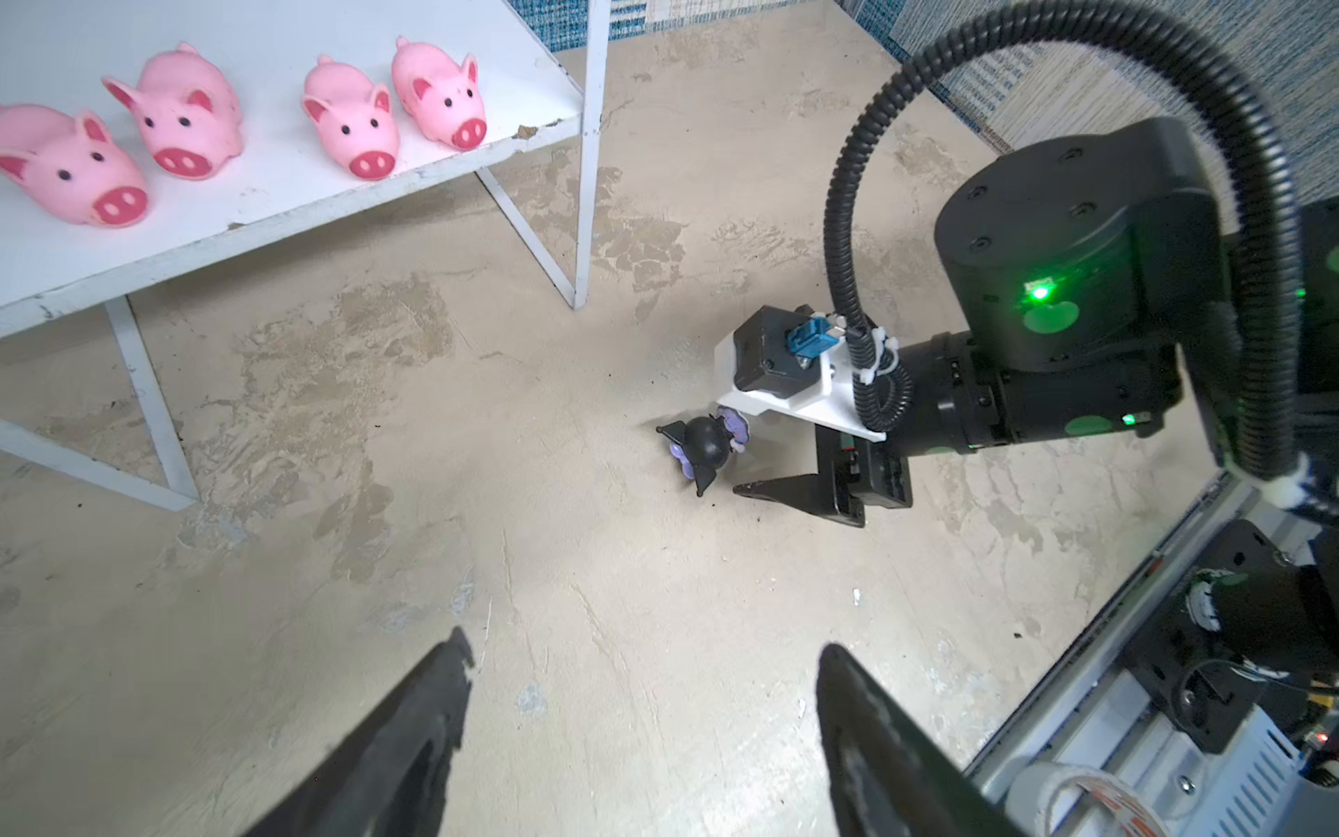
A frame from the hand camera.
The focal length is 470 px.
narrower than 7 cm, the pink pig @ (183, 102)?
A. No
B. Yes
B
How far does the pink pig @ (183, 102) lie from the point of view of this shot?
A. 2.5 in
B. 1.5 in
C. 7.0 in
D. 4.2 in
C
